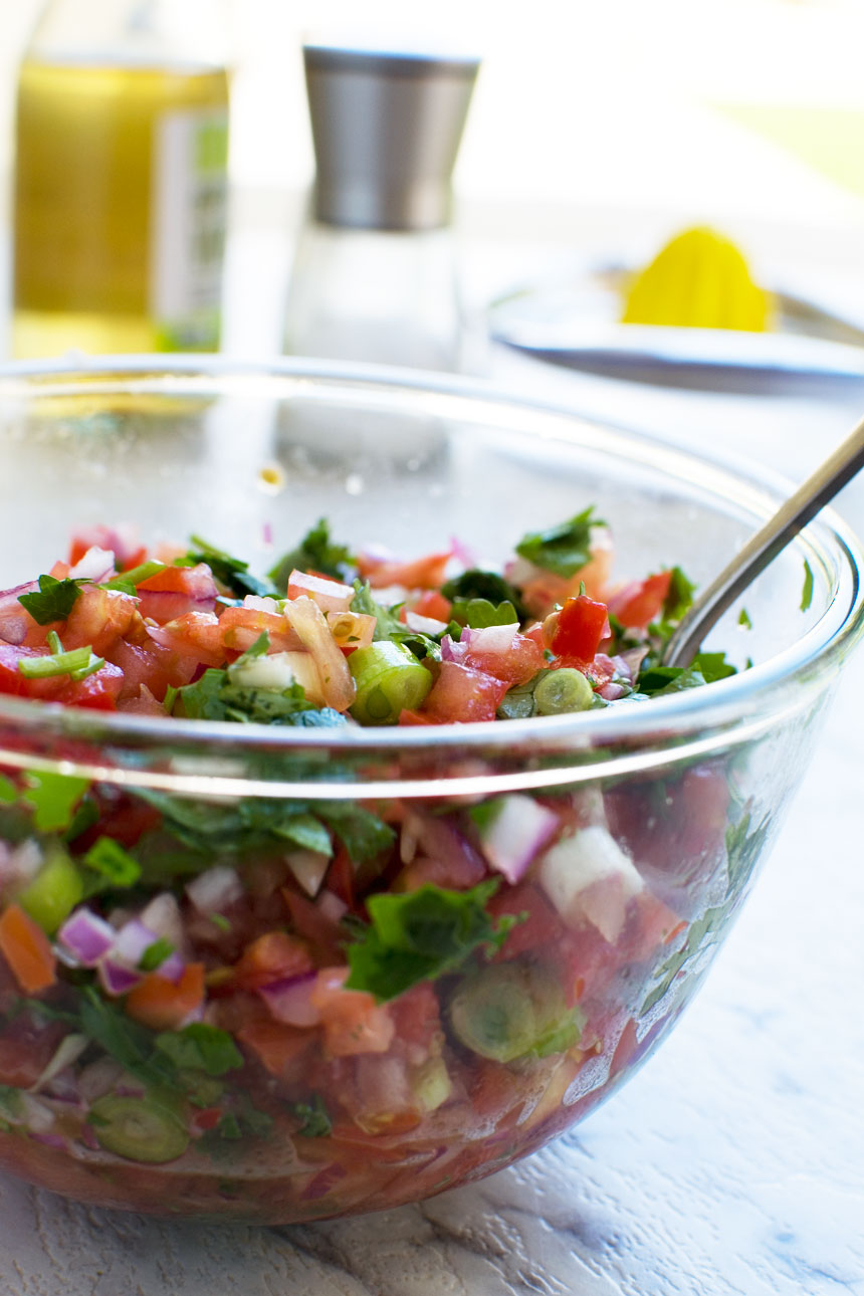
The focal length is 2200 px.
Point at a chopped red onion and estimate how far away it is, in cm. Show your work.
Location: (517, 835)
Edge pixels: (499, 872), (532, 800)
Size in pixels = √((532 - 499)² + (872 - 800)²) = 79 px
Real size ≈ 1.5 cm
Depth = focal length × real size / size in pixels = 2200 × 1.5 / 79 = 41.8 cm
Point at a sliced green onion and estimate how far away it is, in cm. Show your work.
Location: (386, 682)
Edge pixels: (370, 723), (402, 646)
Size in pixels = √((402 - 370)² + (723 - 646)²) = 83 px
Real size ≈ 1.8 cm
Depth = focal length × real size / size in pixels = 2200 × 1.8 / 83 = 47.7 cm
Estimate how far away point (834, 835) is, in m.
0.601
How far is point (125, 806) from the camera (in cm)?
39.7
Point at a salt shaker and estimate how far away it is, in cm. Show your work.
Location: (381, 208)
Edge pixels: (371, 361), (389, 52)
Size in pixels = √((389 - 371)² + (361 - 52)²) = 310 px
Real size ≈ 10.9 cm
Depth = focal length × real size / size in pixels = 2200 × 10.9 / 310 = 77.4 cm
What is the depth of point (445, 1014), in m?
0.414
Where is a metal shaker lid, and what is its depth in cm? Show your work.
Location: (385, 134)
Edge pixels: (385, 228), (386, 49)
Size in pixels = √((386 - 385)² + (228 - 49)²) = 179 px
Real size ≈ 6.1 cm
Depth = focal length × real size / size in pixels = 2200 × 6.1 / 179 = 75.0 cm
